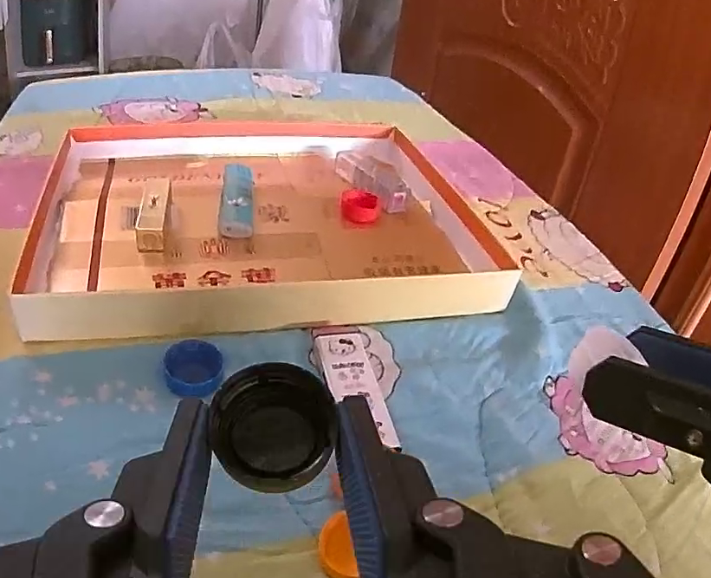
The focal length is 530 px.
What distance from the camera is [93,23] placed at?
1.47 meters

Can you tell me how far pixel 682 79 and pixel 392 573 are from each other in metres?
0.71

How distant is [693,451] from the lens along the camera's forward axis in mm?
116

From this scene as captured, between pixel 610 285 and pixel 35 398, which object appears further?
pixel 610 285

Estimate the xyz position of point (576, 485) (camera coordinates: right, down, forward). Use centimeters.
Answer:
(11.5, 9.9, 24.1)

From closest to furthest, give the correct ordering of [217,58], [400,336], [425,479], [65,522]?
1. [65,522]
2. [425,479]
3. [400,336]
4. [217,58]

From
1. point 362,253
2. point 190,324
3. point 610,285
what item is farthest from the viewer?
point 610,285

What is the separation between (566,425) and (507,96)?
2.455ft

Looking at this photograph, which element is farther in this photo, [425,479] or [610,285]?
[610,285]

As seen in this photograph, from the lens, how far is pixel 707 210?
1.958ft

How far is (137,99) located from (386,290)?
0.43 meters

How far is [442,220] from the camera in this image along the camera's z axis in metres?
0.41

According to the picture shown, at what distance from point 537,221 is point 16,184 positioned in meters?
0.45

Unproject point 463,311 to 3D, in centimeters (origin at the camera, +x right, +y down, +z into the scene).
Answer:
(6.8, 1.4, 33.1)

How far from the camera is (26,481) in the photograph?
7.33 inches

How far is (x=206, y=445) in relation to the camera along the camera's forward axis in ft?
0.35

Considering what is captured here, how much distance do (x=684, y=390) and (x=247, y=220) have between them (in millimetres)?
288

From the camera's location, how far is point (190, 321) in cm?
27.0

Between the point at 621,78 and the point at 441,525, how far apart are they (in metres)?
0.75

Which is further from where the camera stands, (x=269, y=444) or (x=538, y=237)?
(x=538, y=237)

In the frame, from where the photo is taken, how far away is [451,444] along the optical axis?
0.25 m

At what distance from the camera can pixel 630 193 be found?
67.5 centimetres

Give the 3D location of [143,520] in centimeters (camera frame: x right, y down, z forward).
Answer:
(-3.3, 3.8, 7.5)
